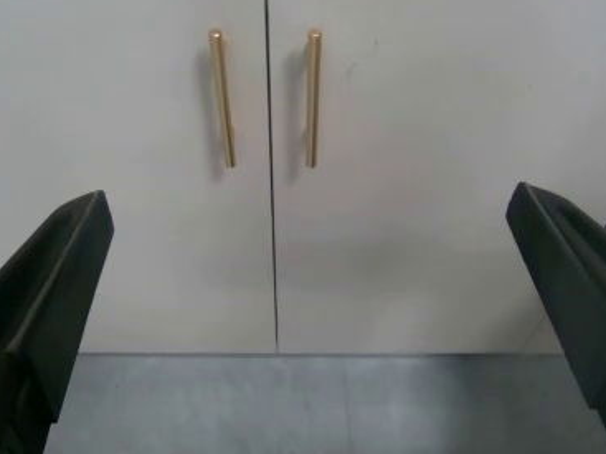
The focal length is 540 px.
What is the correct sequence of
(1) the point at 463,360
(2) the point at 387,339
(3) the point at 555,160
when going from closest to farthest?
(3) the point at 555,160 → (2) the point at 387,339 → (1) the point at 463,360

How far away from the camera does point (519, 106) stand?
0.51 metres

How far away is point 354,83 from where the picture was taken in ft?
1.57

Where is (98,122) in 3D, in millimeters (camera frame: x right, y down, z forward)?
(-193, -97, 493)

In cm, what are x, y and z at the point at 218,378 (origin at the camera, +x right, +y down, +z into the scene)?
(-15.0, 26.6, 93.4)

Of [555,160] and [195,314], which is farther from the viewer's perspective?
[195,314]

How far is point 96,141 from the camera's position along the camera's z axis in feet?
1.67

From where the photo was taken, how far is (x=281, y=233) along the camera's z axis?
0.63m

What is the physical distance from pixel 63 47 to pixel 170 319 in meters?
0.44

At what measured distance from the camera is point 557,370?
0.98 m

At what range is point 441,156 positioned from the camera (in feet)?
1.82

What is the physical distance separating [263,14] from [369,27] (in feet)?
0.28

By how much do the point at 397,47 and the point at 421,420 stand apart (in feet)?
2.20

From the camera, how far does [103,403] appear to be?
34.88 inches

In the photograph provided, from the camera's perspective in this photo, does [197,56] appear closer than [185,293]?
Yes

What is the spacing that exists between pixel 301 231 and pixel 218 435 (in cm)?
43.5

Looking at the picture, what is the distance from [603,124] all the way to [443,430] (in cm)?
57.2

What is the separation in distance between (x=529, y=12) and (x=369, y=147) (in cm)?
17.9

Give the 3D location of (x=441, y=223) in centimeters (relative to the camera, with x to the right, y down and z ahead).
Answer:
(16.0, -0.4, 63.9)

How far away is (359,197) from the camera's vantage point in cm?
59.4

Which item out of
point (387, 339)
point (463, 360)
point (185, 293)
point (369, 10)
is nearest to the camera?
point (369, 10)

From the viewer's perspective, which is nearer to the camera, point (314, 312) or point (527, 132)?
point (527, 132)

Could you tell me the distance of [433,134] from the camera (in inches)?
20.92
